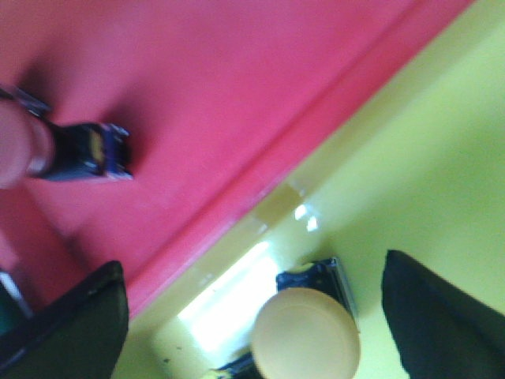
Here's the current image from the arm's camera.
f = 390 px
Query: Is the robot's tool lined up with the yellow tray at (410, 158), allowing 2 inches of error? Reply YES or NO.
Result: NO
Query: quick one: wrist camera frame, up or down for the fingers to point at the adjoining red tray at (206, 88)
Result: Up
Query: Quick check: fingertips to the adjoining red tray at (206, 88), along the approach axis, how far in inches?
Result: 5.2 inches
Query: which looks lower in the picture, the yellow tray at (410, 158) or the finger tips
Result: The finger tips
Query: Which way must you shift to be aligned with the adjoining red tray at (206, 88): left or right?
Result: Left
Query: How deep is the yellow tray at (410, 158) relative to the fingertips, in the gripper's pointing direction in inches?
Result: 3.5 inches
